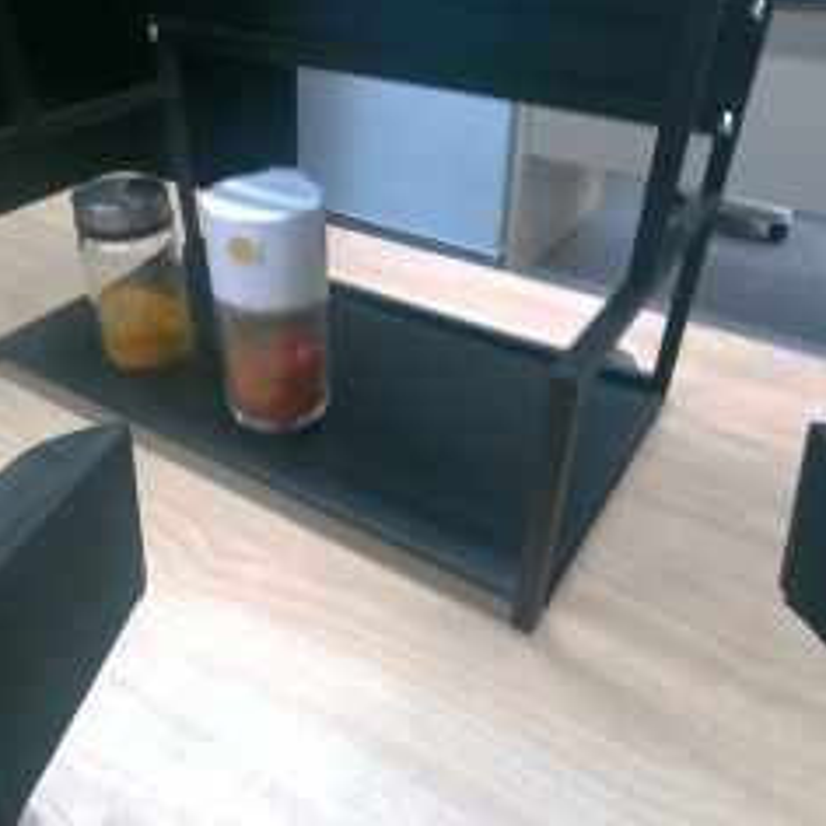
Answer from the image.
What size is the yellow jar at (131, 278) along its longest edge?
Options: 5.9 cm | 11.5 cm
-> 11.5 cm
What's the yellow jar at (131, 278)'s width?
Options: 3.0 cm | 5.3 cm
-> 5.3 cm
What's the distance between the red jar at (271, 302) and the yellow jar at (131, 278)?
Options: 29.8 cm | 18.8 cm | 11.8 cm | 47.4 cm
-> 11.8 cm
